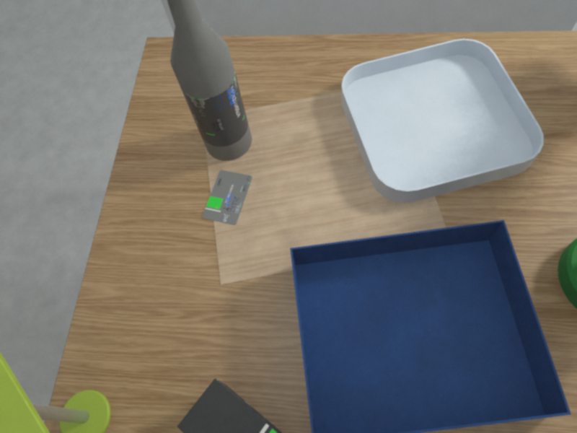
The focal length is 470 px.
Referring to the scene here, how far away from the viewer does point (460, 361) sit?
583mm

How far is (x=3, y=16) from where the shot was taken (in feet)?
7.282

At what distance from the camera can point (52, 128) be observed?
1.899 meters

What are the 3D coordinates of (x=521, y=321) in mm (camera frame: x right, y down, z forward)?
(287, 129, 578)

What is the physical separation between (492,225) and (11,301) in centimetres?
157.4

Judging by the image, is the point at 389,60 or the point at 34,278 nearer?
the point at 389,60

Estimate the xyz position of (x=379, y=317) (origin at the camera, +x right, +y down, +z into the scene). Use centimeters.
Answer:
(11.9, 13.2, 61.5)

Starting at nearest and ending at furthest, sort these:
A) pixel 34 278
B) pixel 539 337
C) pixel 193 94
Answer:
pixel 539 337, pixel 193 94, pixel 34 278

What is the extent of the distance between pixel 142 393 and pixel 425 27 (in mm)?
876

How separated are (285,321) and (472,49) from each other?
539 mm

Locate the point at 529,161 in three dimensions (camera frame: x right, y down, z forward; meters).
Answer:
(0.342, -0.078, 0.667)

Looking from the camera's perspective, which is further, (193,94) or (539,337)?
(193,94)

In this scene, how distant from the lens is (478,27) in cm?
98.1

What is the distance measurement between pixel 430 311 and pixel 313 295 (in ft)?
0.507

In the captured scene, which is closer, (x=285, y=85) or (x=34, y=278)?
(x=285, y=85)

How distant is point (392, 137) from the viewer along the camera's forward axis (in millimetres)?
734

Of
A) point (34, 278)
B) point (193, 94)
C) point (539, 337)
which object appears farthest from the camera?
point (34, 278)

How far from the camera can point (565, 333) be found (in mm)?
591

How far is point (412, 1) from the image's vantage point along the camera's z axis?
36.81 inches

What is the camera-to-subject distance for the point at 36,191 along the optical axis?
177.2 centimetres

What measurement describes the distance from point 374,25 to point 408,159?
0.423m

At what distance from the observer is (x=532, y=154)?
2.301 feet

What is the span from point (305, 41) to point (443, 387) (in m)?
0.609
